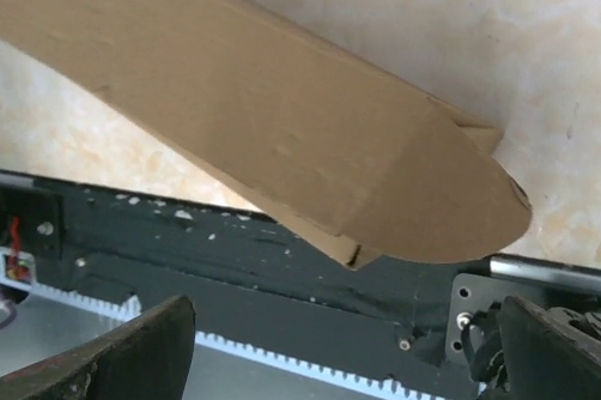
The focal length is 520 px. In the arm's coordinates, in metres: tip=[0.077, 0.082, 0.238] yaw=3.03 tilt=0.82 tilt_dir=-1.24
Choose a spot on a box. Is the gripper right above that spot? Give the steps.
Box: at (347, 152)
Going straight down, the gripper lands at: (491, 215)
Error right in the image: about -0.015 m
Error up in the image: about 0.043 m
Image right, in the arm's axes = (cos(yaw), sin(yaw)) = (cos(3.03), sin(3.03)) = (-0.994, 0.111)
Image up, in the arm's axes = (-sin(yaw), cos(yaw)) = (-0.111, -0.994)
Move = error right * image right + error up * image up = -0.015 * (-0.994, 0.111) + 0.043 * (-0.111, -0.994) = (0.010, -0.044) m
New position = tip + move = (0.077, 0.082) + (0.010, -0.044) = (0.087, 0.038) m
Distance to move = sqrt(0.010^2 + (-0.044)^2) = 0.045 m
Lined up (within 0.02 m)? 0.045 >= 0.02, so no
